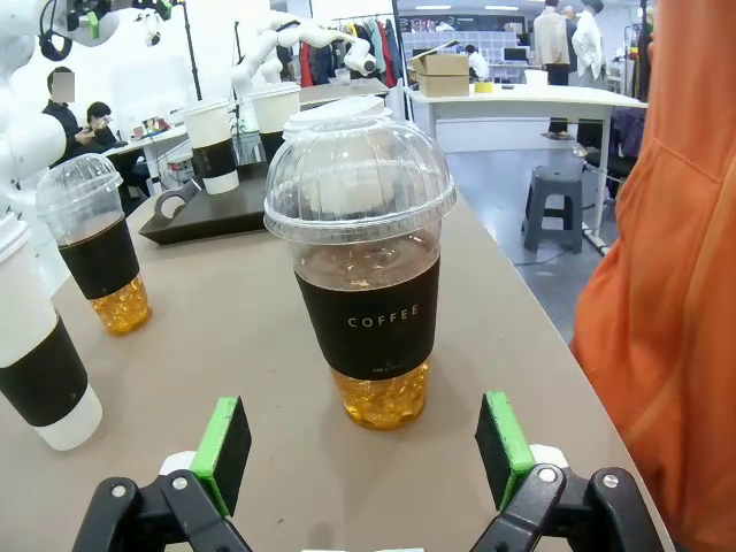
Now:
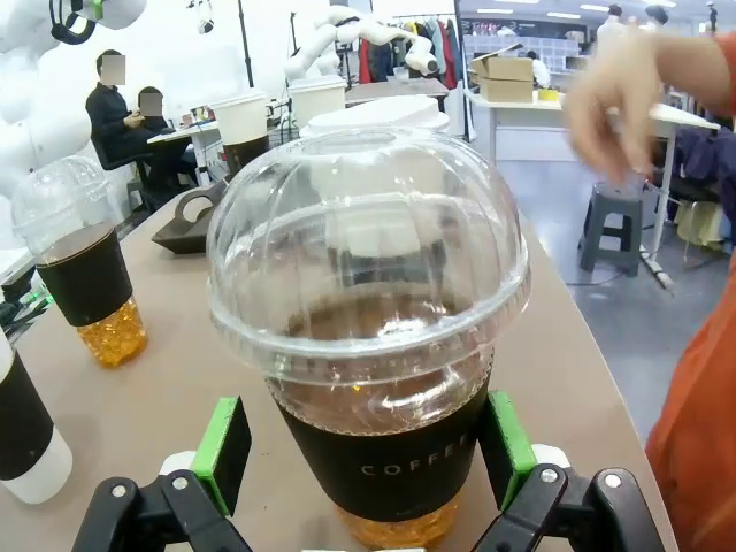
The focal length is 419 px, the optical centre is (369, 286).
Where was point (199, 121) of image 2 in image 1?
[150, 132]
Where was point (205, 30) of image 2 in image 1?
[152, 43]
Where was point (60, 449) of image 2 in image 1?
[91, 397]
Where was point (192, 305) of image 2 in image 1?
[184, 282]
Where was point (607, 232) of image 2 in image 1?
[549, 213]
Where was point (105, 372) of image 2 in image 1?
[117, 338]
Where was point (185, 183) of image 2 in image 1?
[136, 196]
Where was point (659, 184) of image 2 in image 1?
[597, 164]
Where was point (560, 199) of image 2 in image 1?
[503, 186]
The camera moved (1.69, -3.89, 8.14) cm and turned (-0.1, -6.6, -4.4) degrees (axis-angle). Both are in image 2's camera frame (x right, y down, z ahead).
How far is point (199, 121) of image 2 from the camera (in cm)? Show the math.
Match in image 1: (150, 132)
Lens distortion: too large to triangulate
Depth by eye ≈ 209.0 cm
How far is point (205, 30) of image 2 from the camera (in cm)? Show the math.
Match in image 1: (152, 43)
Lens distortion: too large to triangulate
Depth by eye ≈ 207.5 cm
